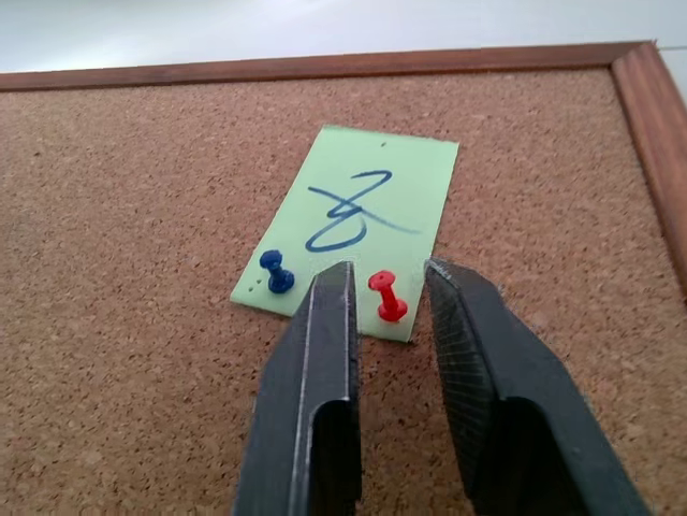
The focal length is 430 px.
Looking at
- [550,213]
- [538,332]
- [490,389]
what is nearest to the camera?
[490,389]

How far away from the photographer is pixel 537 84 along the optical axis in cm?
17.0

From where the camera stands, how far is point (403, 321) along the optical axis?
112mm

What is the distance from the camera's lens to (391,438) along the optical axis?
0.095 metres

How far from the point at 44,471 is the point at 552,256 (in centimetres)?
14.4

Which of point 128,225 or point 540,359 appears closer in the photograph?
point 540,359

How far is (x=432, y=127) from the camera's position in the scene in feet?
0.534

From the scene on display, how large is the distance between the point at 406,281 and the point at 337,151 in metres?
0.066

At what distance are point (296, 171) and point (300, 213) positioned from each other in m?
0.024

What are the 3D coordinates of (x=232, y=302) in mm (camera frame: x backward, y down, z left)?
(-126, 13, 31)

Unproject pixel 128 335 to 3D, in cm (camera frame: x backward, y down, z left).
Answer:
(-12.4, 2.3, 6.2)

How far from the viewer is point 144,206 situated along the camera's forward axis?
0.525ft

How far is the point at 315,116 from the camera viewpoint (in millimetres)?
179

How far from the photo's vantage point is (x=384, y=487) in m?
0.089

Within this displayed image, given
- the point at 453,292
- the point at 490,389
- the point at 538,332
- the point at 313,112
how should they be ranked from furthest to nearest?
the point at 313,112 → the point at 538,332 → the point at 453,292 → the point at 490,389

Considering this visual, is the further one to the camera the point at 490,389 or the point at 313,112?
the point at 313,112

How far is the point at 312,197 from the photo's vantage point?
0.147 m

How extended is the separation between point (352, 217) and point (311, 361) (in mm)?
78

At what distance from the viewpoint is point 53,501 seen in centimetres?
9.8

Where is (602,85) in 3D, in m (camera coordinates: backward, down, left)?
(-0.164, -0.068, -0.104)

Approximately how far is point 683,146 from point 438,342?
0.359 ft

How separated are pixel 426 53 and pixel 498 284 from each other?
0.420 ft

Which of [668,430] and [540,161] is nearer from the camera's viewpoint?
[668,430]
